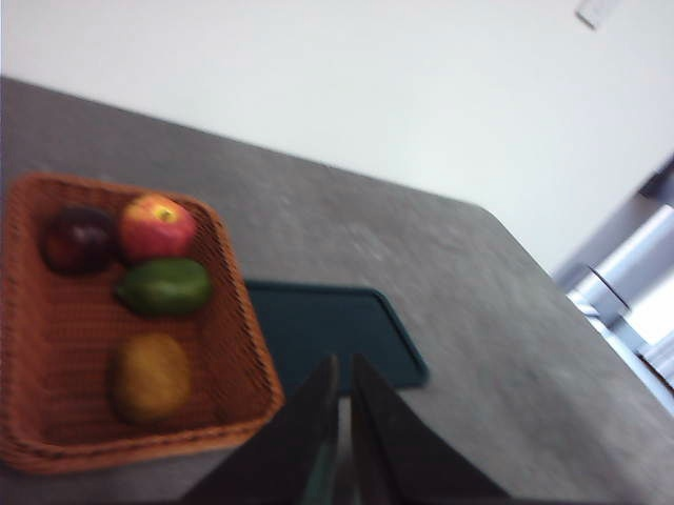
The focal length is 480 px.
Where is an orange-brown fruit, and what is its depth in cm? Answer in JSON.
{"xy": [153, 375], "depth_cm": 35.8}
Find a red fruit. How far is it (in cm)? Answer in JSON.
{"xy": [157, 223], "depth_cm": 45.4}
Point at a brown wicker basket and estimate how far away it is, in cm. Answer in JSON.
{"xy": [62, 316], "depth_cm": 40.9}
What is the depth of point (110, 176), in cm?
59.5
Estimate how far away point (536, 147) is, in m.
1.184
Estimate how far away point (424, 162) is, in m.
1.074
